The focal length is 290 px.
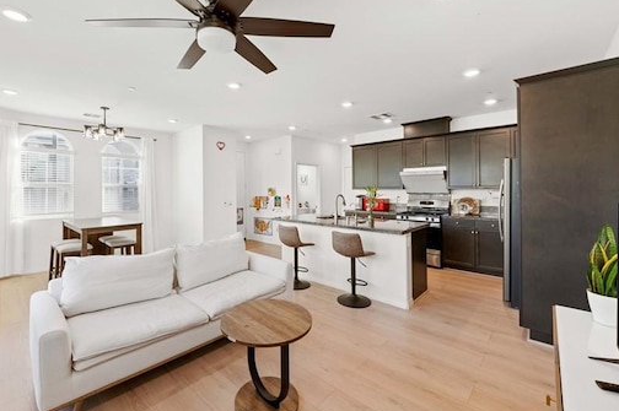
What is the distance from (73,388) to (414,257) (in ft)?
10.9

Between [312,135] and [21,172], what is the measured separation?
542 centimetres

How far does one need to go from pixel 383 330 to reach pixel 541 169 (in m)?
2.00

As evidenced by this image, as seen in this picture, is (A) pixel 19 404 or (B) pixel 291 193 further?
(B) pixel 291 193

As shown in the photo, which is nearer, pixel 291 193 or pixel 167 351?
pixel 167 351

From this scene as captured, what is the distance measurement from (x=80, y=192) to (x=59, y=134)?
3.47 feet

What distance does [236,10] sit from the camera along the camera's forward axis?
1.46 metres

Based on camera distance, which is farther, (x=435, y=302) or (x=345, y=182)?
(x=345, y=182)

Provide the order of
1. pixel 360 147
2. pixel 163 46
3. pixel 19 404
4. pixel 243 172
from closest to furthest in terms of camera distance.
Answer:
1. pixel 19 404
2. pixel 163 46
3. pixel 360 147
4. pixel 243 172

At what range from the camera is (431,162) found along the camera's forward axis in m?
5.44

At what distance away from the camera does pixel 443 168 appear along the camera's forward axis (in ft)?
17.3

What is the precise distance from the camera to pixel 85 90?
3.25 meters

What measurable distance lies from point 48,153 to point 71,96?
180 centimetres

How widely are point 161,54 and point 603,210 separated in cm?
385

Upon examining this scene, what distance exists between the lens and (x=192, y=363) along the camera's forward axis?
231cm

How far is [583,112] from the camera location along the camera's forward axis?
2.43m

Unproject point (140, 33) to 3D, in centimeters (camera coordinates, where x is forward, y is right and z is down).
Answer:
(209, -134, -137)

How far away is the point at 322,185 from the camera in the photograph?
744 cm

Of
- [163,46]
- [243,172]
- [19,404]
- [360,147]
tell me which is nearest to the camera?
[19,404]

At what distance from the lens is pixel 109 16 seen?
1.84 metres

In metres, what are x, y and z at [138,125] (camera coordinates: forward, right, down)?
(5.27, -3.37, -1.58)

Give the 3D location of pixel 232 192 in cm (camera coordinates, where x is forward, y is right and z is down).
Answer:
(598, -166, -31)

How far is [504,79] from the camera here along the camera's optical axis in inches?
134
